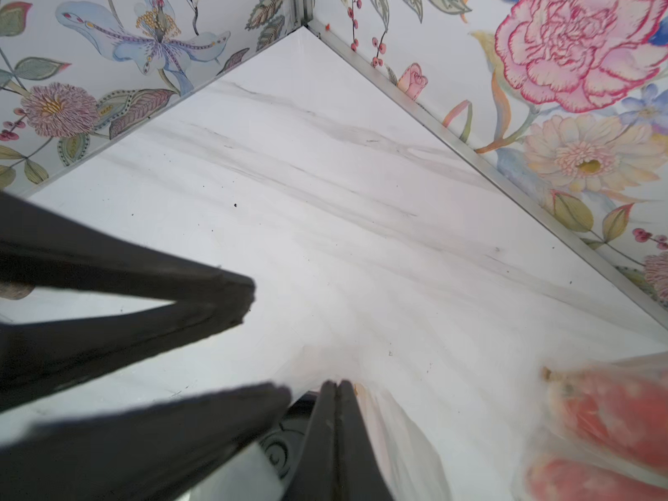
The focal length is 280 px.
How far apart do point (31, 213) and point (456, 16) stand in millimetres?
481

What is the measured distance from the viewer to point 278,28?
56.1 centimetres

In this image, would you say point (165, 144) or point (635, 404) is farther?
point (165, 144)

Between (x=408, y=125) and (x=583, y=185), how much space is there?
10.01 inches

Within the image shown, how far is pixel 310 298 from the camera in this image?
361 mm

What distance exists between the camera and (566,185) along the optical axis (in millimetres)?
391

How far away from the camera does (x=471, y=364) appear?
1.117ft

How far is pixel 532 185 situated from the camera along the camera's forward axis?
0.427m

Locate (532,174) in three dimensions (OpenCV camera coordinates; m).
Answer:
(0.299, -0.108, 0.417)

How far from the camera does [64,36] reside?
36.4cm

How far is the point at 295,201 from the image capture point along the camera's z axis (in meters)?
0.404

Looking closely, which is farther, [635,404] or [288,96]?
[288,96]

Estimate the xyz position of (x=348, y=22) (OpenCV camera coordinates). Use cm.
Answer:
(2.7, -39.1, 50.1)

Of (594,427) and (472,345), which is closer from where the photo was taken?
(594,427)

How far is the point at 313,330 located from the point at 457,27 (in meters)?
0.425

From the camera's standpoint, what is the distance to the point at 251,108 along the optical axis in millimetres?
457

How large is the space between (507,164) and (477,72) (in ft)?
0.456
